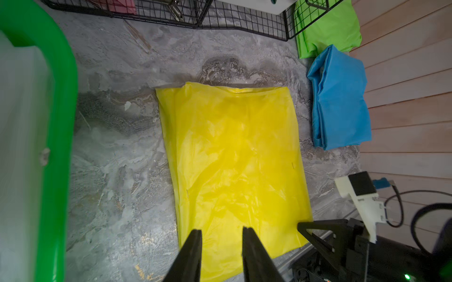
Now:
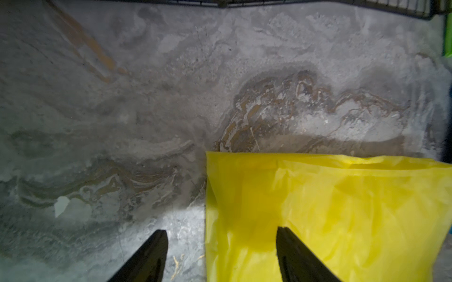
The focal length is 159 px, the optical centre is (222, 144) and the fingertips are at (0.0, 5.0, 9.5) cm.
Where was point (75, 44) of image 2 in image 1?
[135, 38]
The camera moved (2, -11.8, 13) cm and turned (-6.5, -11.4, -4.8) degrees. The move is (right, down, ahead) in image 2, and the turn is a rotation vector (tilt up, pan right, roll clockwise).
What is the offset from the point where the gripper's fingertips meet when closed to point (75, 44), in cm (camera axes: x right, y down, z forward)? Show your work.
Same point in image 1: (135, 38)
Lens distortion: small
Corrected for the turn = (135, 38) rotated by (6.5, 11.4, 4.8) degrees = (177, 14)
Disparity in x = 177 - 75 = 102 px
Pixels from centre = 177 - 222 = -45 px
Depth = (focal length · move right - pixels from centre · move ahead) / disparity = (159 · 2 - (-45) · 13) / 102 = (318 - (-585)) / 102 = 903 / 102 = 8.9 cm
Right of the camera ≈ -8.2 cm
Down from the camera ≈ -5.2 cm
Offset = (right, down, depth) - fingertips = (-8.2, -5.2, 8.9) - (0.0, 5.0, 9.5) = (-8.2, -10.2, -0.6) cm
If I closed now, would that point be between the fingertips? no
